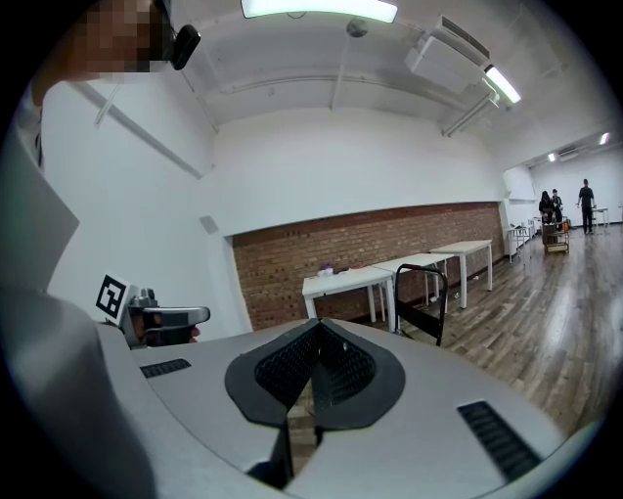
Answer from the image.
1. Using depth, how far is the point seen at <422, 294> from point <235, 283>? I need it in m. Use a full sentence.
The point seen at <422, 294> and point <235, 283> are 2.55 m apart.
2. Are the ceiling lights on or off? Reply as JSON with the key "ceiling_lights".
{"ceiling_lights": "on"}
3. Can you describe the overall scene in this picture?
This is a wide, fisheye view of a bright indoor room with white walls, a low brick section and a wood-look floor. A gripper with dark jaws fills the foreground, and white tables stand along the brick. A few people in dark clothes are in the background on the right, and part of another person is at the upper left.
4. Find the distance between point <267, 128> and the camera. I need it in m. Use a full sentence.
Relative to the camera, point <267, 128> sits at a depth of 1.62 m.
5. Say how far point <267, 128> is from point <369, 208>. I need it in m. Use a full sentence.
In the real scene, point <267, 128> and point <369, 208> are separated by 1.71 m, point to point.
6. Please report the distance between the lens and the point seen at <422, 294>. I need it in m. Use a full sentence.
Looking through the camera, the point seen at <422, 294> is about 1.80 m away.
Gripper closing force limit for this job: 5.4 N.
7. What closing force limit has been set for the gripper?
5.4 N
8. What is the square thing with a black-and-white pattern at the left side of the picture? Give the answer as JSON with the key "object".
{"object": "fiducial marker tag"}
